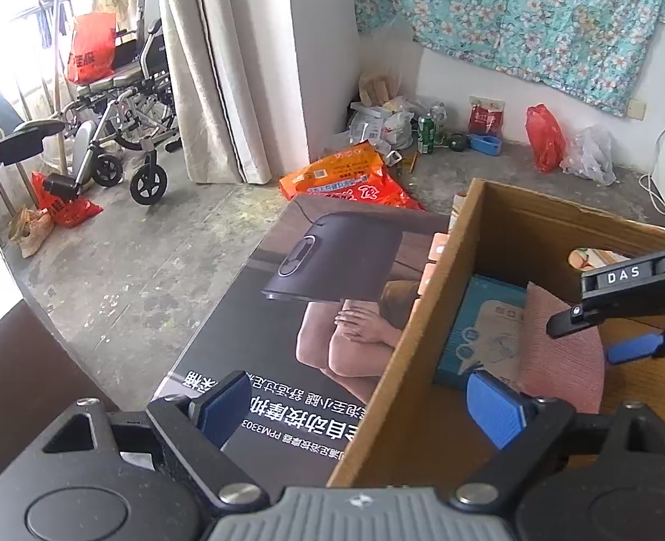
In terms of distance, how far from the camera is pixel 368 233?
1.768ft

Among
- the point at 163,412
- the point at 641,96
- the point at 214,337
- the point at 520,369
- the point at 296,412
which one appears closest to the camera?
the point at 163,412

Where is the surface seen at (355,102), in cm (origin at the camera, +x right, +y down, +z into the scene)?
(9.1, -71.4, 161.5)

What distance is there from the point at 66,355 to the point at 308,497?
2.702 feet

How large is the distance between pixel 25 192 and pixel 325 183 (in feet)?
4.692

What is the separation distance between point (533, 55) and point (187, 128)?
1399 mm

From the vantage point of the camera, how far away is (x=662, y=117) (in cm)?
121.2

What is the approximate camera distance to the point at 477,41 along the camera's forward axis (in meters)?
1.390

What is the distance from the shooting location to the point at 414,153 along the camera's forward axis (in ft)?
5.164

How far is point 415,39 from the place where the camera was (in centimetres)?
148.7

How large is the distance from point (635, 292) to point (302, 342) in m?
0.317

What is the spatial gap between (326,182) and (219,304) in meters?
0.966

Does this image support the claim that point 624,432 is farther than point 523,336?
No

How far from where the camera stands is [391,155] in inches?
58.81

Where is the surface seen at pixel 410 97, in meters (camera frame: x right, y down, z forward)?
(0.342, -0.784, 1.684)

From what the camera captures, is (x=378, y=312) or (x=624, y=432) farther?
(x=378, y=312)

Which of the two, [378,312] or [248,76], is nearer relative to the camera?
[378,312]

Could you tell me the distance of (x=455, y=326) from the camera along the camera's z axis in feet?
1.060

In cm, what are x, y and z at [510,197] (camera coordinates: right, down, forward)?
(16.1, -6.8, 34.0)

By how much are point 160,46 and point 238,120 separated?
1.471 feet

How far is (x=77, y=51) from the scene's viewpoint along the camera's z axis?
120.0 centimetres

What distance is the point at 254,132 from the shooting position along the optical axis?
1354mm

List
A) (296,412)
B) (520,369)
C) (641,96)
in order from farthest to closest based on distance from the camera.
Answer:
(641,96) > (296,412) > (520,369)
